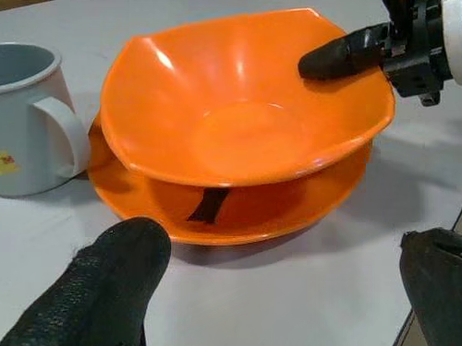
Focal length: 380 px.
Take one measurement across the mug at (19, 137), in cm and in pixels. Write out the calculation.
Physical size: about 10.9 cm
Edge pixels: (19, 43), (19, 196)
Size in pixels = 196 - 43 = 153 px
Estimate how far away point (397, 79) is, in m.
0.238
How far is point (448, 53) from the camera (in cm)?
21.3
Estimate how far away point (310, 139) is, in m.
0.287
